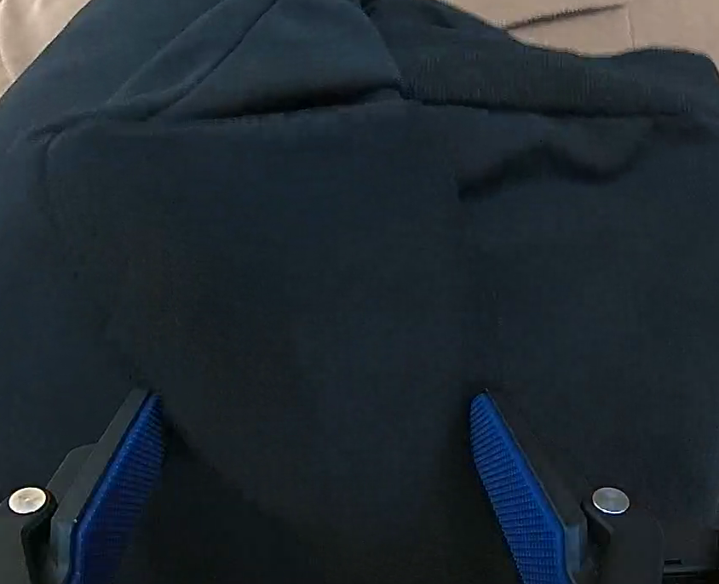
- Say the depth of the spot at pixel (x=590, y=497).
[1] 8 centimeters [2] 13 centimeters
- 1
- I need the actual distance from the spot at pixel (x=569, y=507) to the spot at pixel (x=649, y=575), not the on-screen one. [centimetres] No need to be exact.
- 2 centimeters
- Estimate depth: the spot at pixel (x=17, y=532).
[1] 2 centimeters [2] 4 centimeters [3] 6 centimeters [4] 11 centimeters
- 3
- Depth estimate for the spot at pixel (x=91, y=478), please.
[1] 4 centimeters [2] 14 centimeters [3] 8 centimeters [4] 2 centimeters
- 3
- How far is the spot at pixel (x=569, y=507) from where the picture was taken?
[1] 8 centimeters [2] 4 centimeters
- 1
